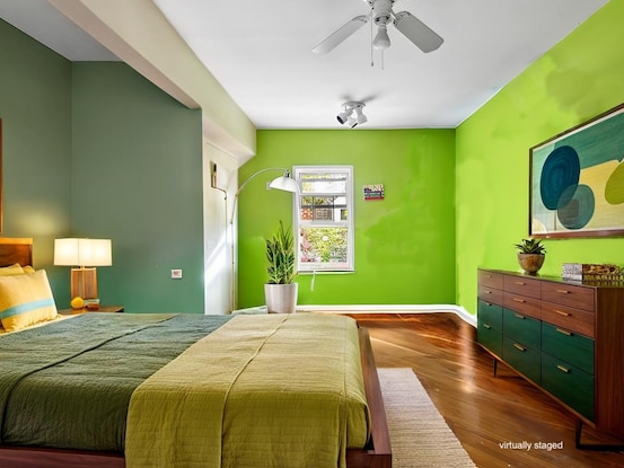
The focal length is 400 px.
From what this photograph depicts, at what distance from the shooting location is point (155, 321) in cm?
269

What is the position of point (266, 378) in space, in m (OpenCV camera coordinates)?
(-0.17, 0.56, 1.53)

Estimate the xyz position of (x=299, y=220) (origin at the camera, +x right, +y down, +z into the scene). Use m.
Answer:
(-0.19, -0.20, 5.95)

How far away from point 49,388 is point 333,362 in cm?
112

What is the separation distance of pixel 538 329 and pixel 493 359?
0.97 m

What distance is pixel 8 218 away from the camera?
314 cm

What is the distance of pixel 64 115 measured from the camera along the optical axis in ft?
12.6

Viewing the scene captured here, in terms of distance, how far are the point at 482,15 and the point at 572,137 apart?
3.77ft

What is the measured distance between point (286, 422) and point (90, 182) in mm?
3539

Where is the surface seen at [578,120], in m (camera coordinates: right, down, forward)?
(2.02, -0.87, 3.09)

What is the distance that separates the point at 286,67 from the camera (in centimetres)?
379

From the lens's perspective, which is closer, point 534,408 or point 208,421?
point 208,421

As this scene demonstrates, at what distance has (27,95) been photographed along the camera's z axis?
3.36 meters

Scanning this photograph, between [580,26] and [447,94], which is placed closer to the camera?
[580,26]

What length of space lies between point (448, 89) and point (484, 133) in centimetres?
86

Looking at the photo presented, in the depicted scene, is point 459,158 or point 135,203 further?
point 459,158

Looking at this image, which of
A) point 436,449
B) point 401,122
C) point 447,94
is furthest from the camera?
point 401,122

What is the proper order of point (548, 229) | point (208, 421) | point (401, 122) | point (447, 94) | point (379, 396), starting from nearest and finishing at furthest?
point (208, 421), point (379, 396), point (548, 229), point (447, 94), point (401, 122)

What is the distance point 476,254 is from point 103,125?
4.54 metres

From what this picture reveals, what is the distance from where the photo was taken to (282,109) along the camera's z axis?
5052 millimetres

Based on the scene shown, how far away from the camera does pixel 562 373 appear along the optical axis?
96.7 inches

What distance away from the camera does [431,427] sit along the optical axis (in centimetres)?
240

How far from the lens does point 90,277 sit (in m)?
3.45
